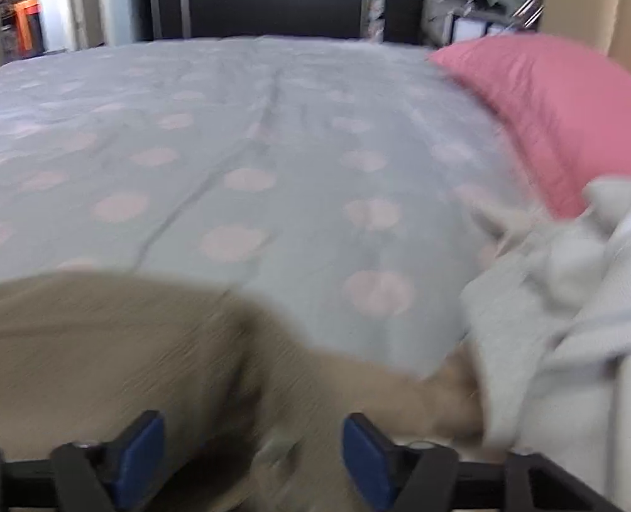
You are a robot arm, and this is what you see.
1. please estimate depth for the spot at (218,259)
The spot at (218,259) sits about 51.2cm away.
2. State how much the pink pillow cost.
I can't tell the pillow's price from the photo.
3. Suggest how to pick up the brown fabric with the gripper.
Pinch a raised fold, then lift slowly.
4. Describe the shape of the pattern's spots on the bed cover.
The spots are round dots.
